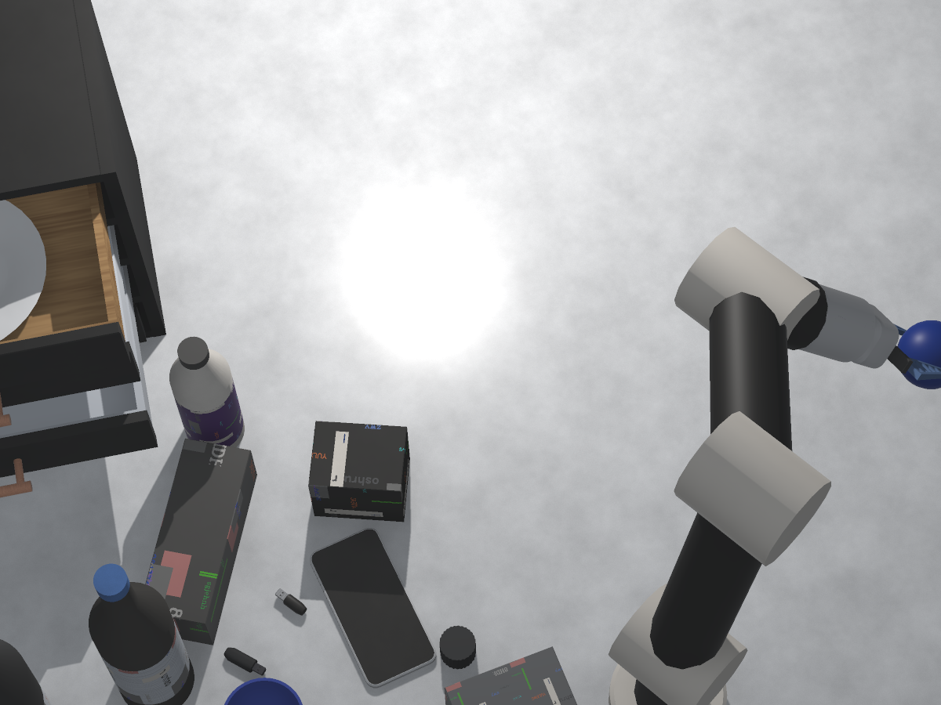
From the look of it, the box at (x=359, y=471) is 229 centimetres from the camera.
The distance of the box at (x=359, y=471) from the phone at (x=372, y=608) is about 14 centimetres.
Seen from the camera, the phone at (x=372, y=608) lies at a depth of 231 centimetres.
The depth of the plug at (x=291, y=601) is 231 centimetres.
From the lens, pixel (x=137, y=125) is about 256 centimetres away.
From the lens, pixel (x=128, y=637) is about 208 centimetres away.
In the comparison between pixel (x=199, y=573) and pixel (x=102, y=30), the closer to the camera is pixel (x=199, y=573).
